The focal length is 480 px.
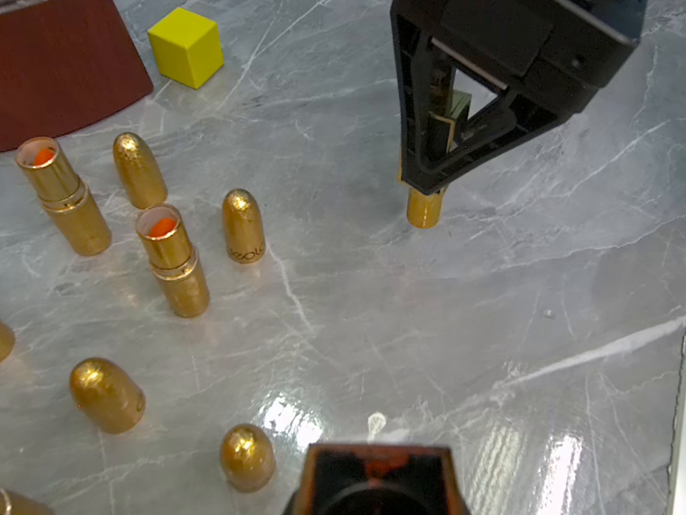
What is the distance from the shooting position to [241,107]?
0.30 m

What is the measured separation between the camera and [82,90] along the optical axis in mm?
276

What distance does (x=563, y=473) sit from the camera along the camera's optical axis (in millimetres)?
203

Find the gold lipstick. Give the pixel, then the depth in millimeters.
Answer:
[423,209], 240 millimeters

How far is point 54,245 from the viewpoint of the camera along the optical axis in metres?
0.25

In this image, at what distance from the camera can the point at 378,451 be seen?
0.251ft

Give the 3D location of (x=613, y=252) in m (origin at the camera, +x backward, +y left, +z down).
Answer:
(-0.263, -0.154, -0.003)

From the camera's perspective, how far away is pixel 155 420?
20.9 cm

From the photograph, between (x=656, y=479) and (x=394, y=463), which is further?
(x=656, y=479)

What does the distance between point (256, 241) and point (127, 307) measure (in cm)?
6.5

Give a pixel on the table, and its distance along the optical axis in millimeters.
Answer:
(485,300), 244 millimeters

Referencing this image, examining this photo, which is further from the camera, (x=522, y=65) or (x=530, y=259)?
(x=530, y=259)

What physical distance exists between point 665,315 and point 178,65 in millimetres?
310

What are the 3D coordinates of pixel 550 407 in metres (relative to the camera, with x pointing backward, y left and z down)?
(-0.218, -0.096, 0.064)

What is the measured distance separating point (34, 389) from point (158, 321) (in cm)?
5.3

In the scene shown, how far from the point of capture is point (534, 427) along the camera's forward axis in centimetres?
21.3

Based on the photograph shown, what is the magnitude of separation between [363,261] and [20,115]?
19.5cm

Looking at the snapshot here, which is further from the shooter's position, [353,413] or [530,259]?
[530,259]

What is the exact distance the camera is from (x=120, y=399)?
19.1 centimetres
